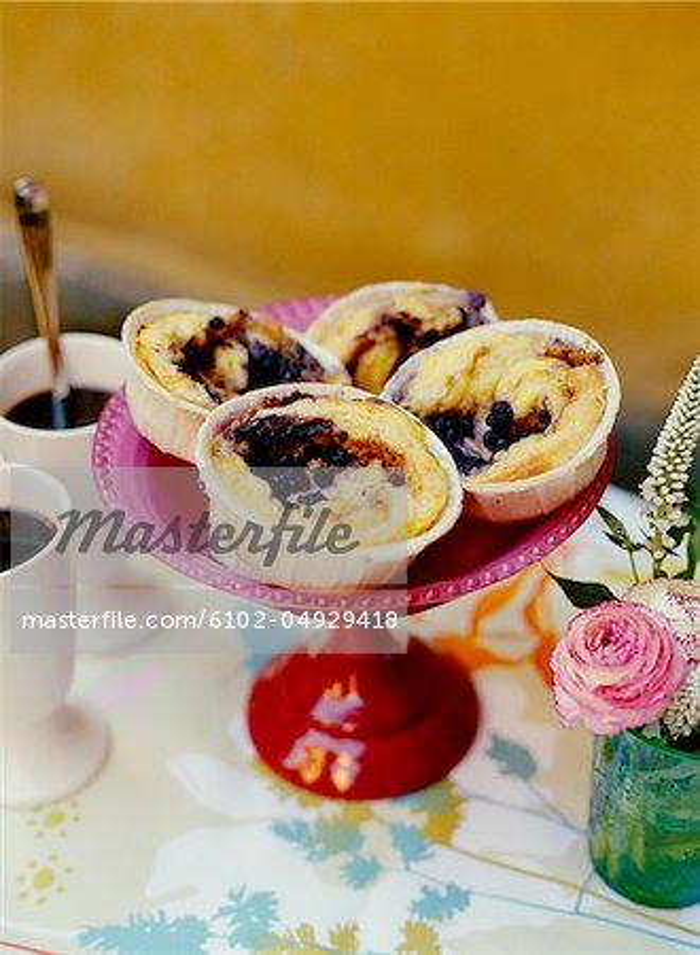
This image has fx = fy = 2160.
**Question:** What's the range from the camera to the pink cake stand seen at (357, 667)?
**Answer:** around 92.8 cm

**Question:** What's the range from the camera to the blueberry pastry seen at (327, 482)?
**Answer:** around 81.8 cm

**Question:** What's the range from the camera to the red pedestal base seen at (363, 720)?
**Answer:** around 92.6 cm

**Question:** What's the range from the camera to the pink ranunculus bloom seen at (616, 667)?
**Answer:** around 78.9 cm

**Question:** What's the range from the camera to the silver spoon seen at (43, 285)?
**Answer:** around 95.8 cm

